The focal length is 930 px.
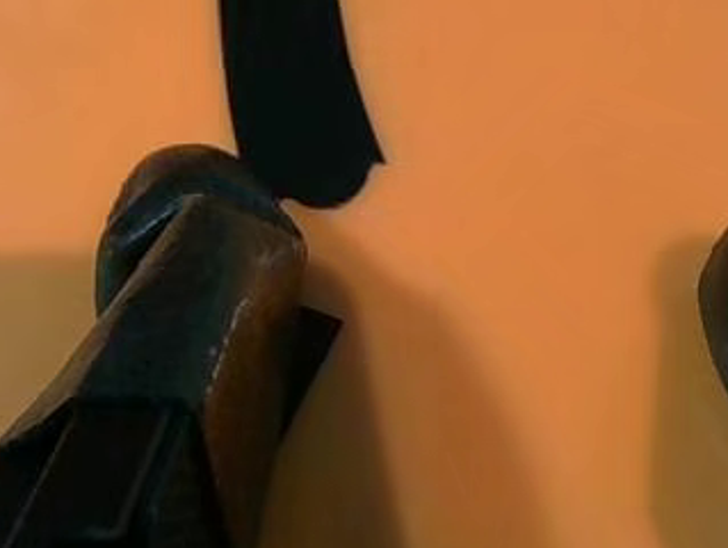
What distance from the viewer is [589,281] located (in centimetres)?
10.7

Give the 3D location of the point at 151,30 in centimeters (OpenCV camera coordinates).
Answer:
(-2.9, -3.3, 12.7)

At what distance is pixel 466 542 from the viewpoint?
9.4 centimetres

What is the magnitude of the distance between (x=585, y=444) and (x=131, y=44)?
79mm

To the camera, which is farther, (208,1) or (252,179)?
(208,1)

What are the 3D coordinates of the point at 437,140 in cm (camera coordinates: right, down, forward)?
(0.9, -1.7, 11.7)

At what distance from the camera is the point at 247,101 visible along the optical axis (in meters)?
0.12

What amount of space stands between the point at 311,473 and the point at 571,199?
0.04 metres

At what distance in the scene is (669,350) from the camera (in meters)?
0.10

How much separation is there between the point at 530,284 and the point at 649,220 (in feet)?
0.06

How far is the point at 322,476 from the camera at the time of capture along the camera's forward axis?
9.8 centimetres

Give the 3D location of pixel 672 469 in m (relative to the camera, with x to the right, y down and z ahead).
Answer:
(0.032, 0.021, 0.097)

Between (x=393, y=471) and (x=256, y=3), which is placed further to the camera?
(x=256, y=3)

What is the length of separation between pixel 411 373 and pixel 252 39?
0.05 meters

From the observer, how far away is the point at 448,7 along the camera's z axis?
0.13m

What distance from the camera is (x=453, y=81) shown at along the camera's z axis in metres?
0.12

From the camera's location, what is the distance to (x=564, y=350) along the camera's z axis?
10.3 centimetres

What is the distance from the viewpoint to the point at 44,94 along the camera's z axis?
0.12 meters

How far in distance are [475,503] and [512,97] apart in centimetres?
5.3

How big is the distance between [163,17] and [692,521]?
9.3 centimetres

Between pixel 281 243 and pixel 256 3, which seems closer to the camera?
pixel 281 243
